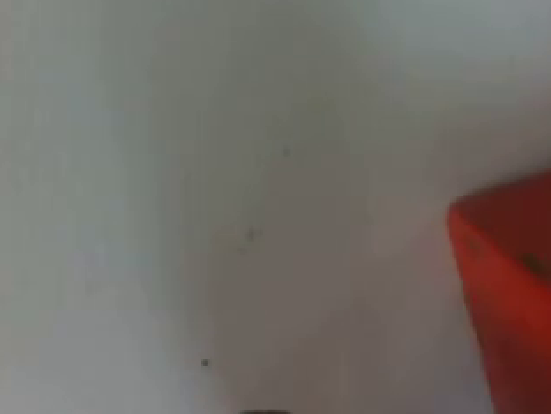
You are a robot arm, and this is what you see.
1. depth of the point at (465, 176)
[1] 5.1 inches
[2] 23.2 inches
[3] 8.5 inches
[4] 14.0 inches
1
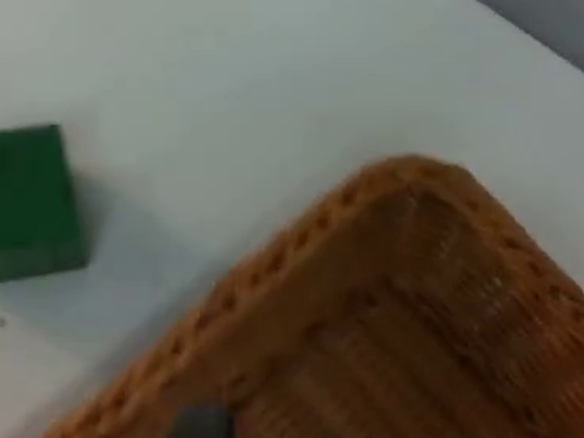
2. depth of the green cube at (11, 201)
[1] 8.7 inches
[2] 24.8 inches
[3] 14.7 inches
3
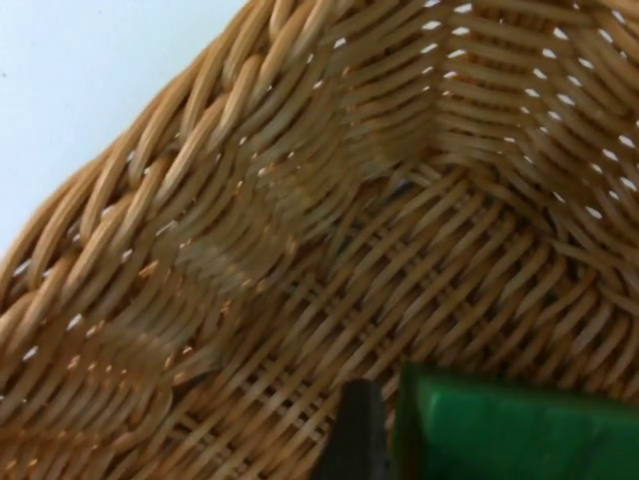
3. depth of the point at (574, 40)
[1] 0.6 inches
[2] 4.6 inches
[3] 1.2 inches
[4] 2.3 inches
2
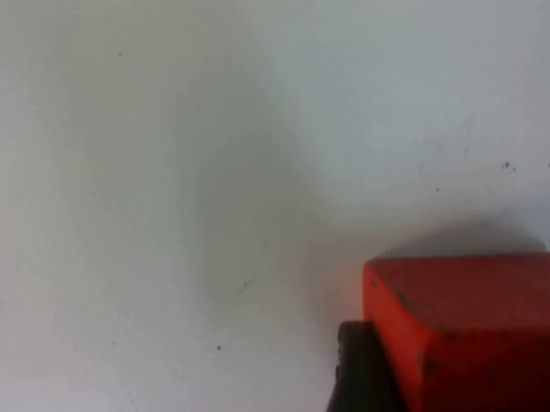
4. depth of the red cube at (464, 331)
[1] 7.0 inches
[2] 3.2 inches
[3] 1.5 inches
2
